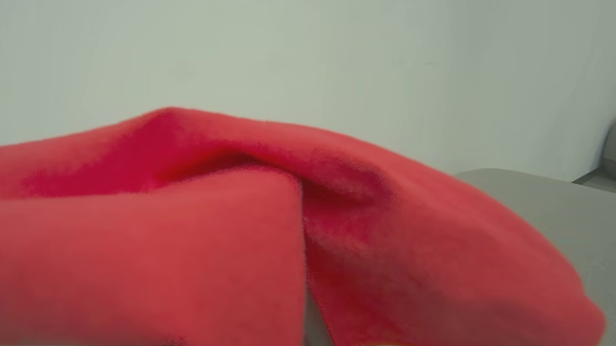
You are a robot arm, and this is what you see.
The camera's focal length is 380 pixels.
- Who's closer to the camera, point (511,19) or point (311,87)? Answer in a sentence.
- Point (311,87) is closer.
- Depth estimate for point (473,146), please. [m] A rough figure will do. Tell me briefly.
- Looks like 0.75 metres.
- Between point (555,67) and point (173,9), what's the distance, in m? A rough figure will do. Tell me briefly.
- Just about 0.75 metres.
